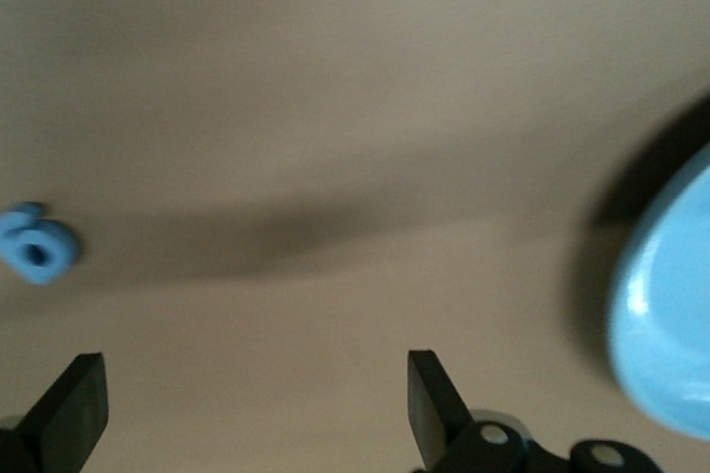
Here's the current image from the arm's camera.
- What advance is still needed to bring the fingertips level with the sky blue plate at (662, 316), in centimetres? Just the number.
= 6.9
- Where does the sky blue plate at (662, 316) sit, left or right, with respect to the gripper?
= right
